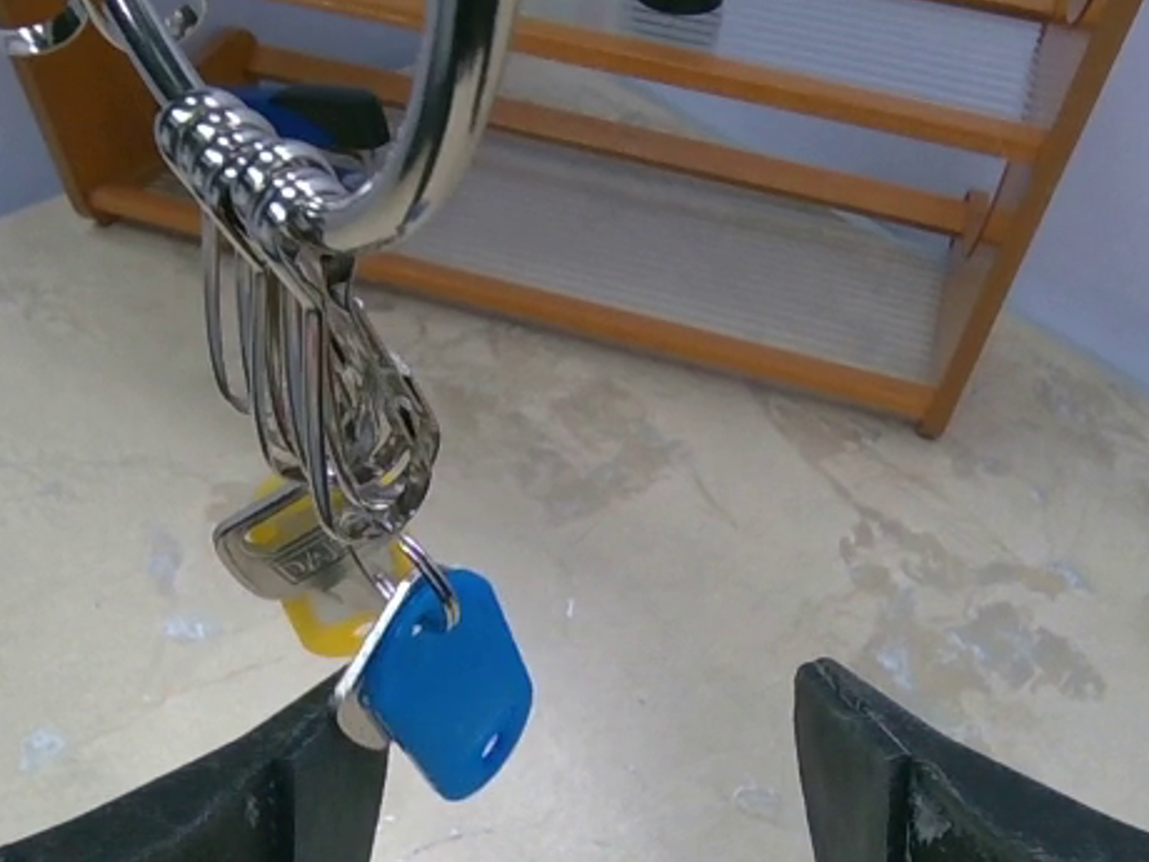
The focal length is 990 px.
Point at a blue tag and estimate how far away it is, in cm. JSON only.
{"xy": [445, 693], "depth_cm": 13.3}
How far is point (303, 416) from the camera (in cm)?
9.9
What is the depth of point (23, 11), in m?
0.469
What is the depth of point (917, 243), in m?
0.588
